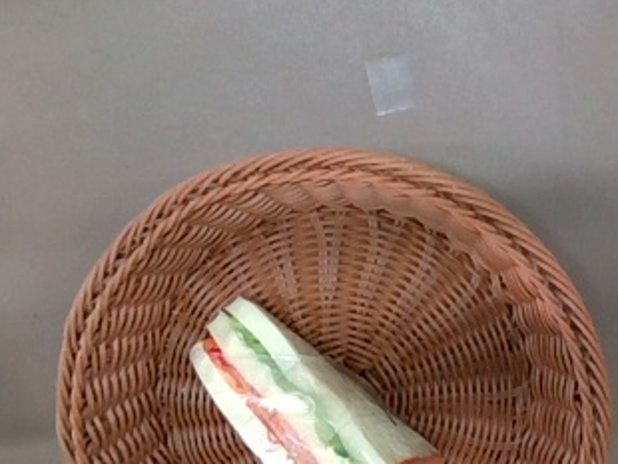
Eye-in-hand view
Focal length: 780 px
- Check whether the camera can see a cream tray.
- no
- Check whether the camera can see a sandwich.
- yes
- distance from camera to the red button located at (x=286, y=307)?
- not in view
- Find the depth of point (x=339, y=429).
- ~370 millimetres
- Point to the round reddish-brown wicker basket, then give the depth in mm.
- (x=449, y=249), 431 millimetres
